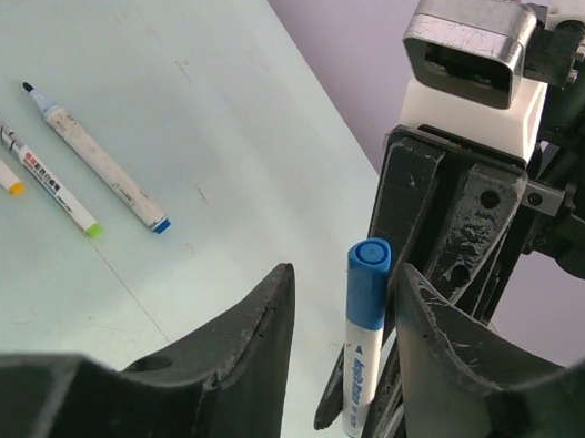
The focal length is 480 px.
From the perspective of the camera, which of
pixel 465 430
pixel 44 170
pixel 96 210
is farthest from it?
pixel 96 210

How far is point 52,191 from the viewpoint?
336 mm

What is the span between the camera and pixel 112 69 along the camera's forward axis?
42.8 centimetres

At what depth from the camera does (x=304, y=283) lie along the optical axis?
479 millimetres

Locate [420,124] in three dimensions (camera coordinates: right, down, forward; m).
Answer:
(0.057, -0.042, 0.206)

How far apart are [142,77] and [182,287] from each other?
0.656 ft

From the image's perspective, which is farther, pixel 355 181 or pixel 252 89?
pixel 355 181

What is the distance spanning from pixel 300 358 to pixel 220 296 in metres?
0.095

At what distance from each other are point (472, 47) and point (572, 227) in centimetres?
14.0

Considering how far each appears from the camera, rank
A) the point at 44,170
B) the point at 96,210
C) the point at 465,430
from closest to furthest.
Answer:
1. the point at 465,430
2. the point at 44,170
3. the point at 96,210

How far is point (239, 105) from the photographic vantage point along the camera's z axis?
1.737 feet

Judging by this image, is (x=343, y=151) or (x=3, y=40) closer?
(x=3, y=40)

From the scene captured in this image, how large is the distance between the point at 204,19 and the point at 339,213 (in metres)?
0.271

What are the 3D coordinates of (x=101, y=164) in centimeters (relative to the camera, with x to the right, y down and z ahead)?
(-13.7, -4.0, 36.5)

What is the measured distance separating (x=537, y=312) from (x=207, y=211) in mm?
539

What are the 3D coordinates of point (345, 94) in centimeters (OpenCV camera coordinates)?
(8.2, -18.8, 71.7)

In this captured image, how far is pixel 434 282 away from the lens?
18.6cm

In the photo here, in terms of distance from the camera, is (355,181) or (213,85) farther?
(355,181)

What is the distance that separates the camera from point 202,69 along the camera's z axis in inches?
20.19

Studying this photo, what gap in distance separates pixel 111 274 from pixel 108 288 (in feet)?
0.036

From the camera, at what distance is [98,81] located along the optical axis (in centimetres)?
41.2

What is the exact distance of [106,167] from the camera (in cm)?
36.6

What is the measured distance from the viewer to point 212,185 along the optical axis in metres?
0.450
